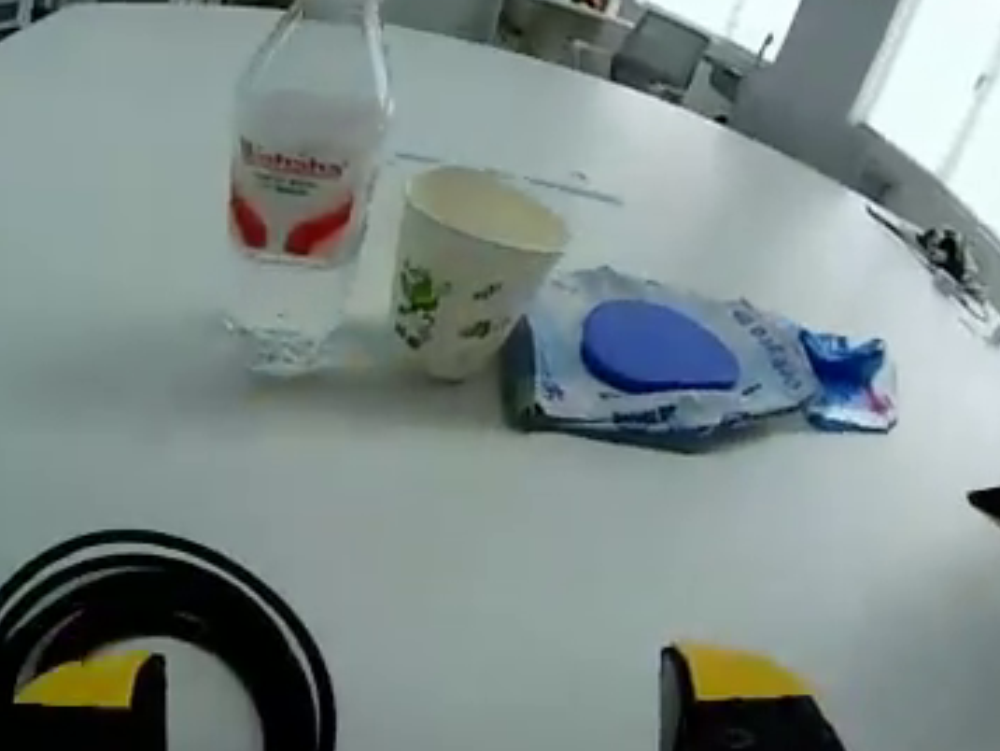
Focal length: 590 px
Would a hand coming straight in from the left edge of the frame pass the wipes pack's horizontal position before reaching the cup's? No
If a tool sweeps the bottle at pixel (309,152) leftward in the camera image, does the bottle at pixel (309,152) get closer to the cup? No
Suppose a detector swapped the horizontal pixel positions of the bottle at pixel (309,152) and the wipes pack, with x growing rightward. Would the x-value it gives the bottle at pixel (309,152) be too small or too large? Too large
